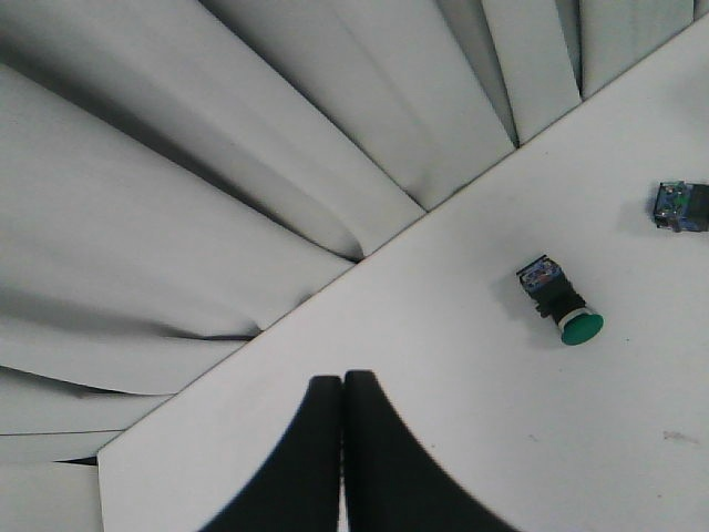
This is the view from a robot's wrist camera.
In camera coordinates, the spot at pixel (369, 400) has a depth of 9.4 centimeters.
In camera coordinates, the spot at pixel (510, 340) has a depth of 51.0 centimeters.
In camera coordinates, the spot at pixel (633, 443) has a depth of 43.4 centimeters.
In camera coordinates, the spot at pixel (541, 341) has a depth of 49.5 centimeters.
